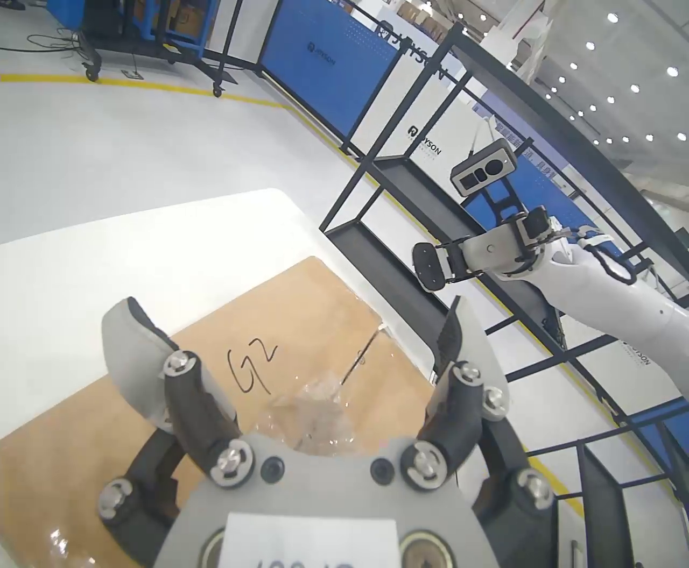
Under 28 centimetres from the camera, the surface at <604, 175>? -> No.
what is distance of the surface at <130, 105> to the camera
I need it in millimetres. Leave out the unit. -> 1527
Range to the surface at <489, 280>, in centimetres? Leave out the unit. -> 69.8
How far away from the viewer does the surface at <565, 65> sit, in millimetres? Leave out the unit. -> 3366
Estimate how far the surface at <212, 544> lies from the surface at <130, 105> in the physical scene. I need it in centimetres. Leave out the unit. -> 228.3
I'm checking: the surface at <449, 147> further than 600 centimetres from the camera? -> No.
